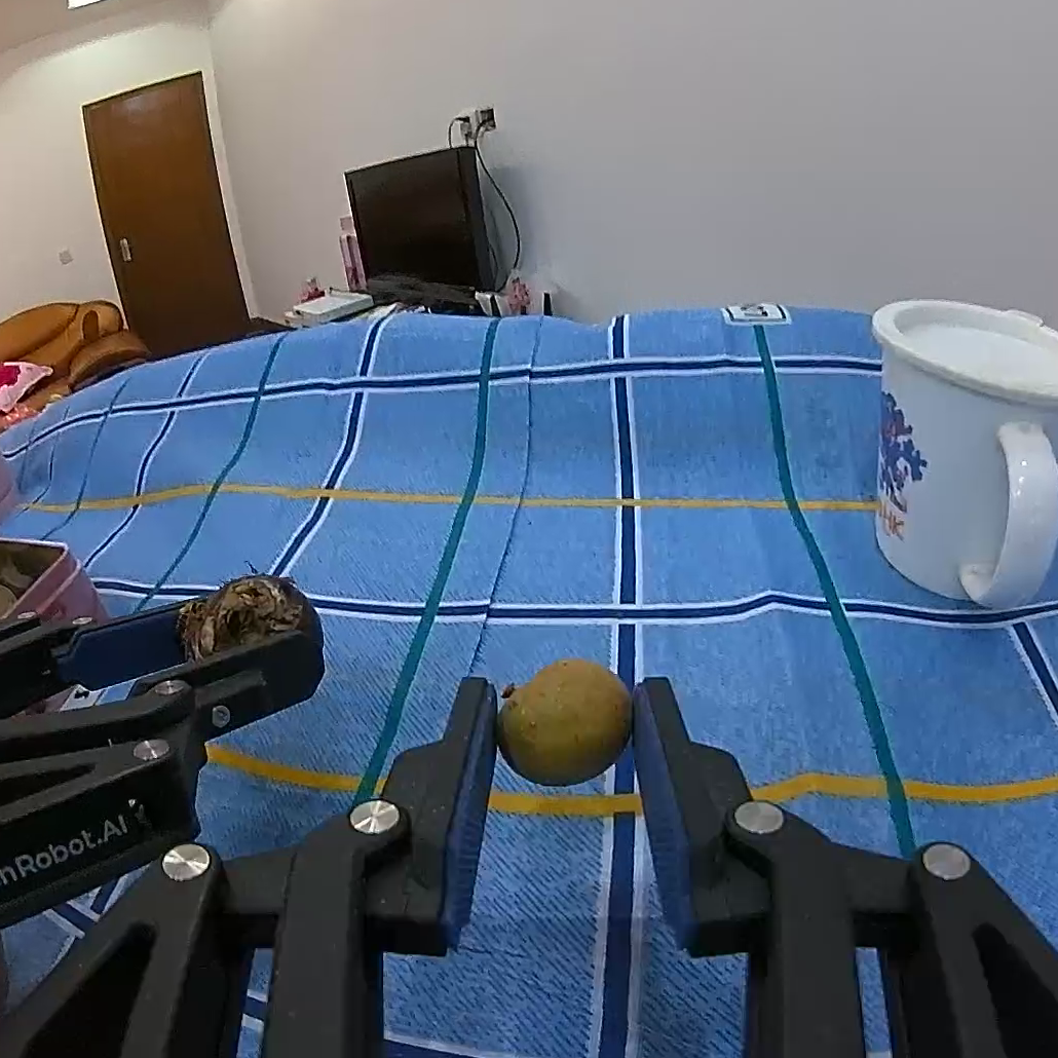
Prompt: Distance from camera: which is greater, the small yellow-green round fruit or the mug? Reply in plain English.
Response: Of the two, the small yellow-green round fruit and the mug, the farther is the mug.

Prompt: Determine the physical width of the small yellow-green round fruit. Reply in plain English.
Response: The width of the small yellow-green round fruit is 2.6 cm.

Prompt: Please estimate how far the small yellow-green round fruit at pixel (565,723) lies from the mug at pixel (993,399). Reply in plain English.
Response: The 3D distance between the small yellow-green round fruit at pixel (565,723) and the mug at pixel (993,399) comes to 16.7 cm.

